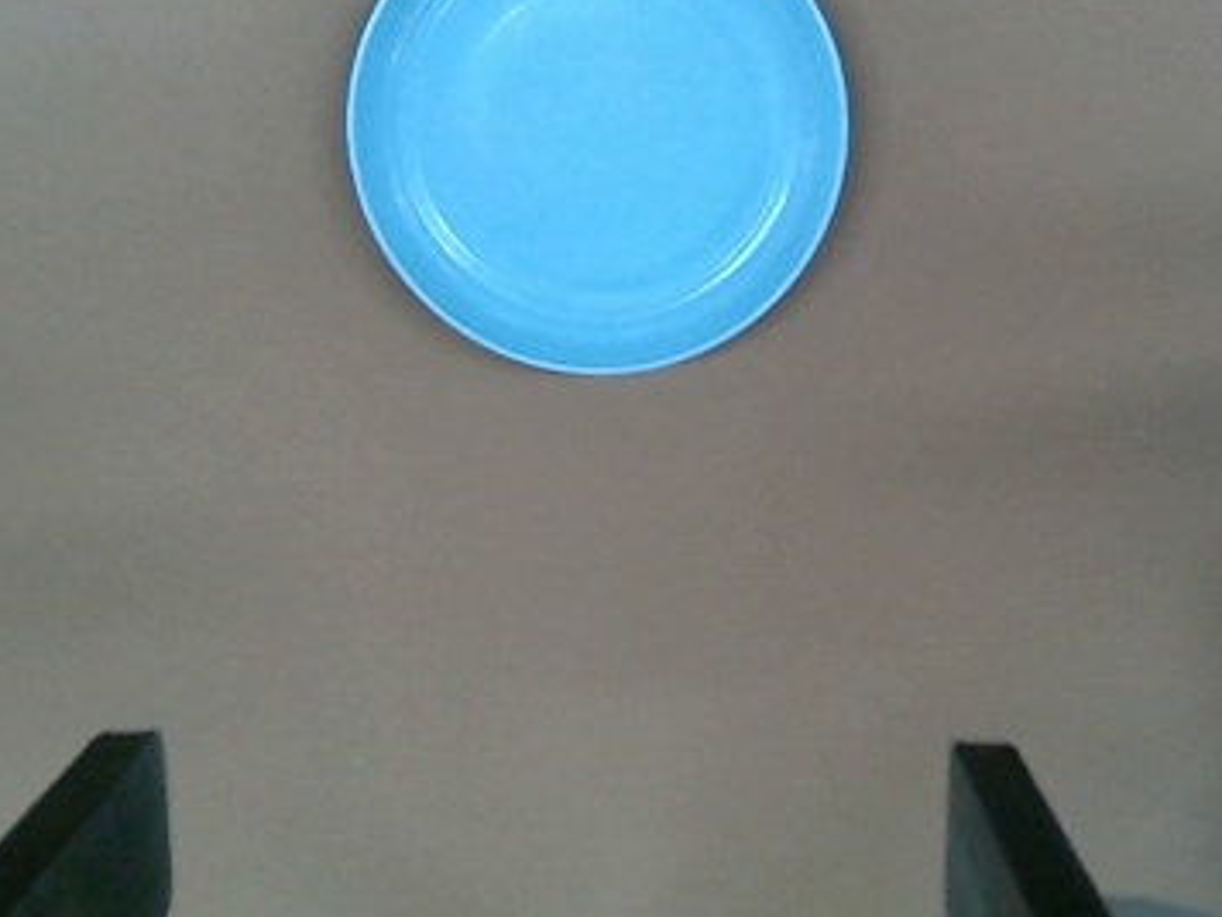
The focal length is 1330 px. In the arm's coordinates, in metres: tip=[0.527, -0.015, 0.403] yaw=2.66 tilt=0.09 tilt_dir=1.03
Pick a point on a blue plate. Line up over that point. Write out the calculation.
Blue plate: at (598, 125)
Where the gripper would land: (627, 234)
Gap right in the picture ≈ -0.010 m
Gap up in the picture ≈ 0.045 m
Picture right, in the arm's axes = (cos(yaw), sin(yaw)) = (cos(2.66), sin(2.66)) = (-0.886, 0.463)
Picture up, in the arm's axes = (-sin(yaw), cos(yaw)) = (-0.463, -0.886)
Move = gap right × picture right + gap up × picture up = -0.010 × (-0.886, 0.463) + 0.045 × (-0.463, -0.886) = (-0.012, -0.044) m
Target = tip + move = (0.527, -0.015) + (-0.012, -0.044) = (0.515, -0.059) m
Length of the move = √((-0.012)² + (-0.044)²) = 0.046 m
Already lined up (within 0.02 m)? 0.046 ≥ 0.02, so no
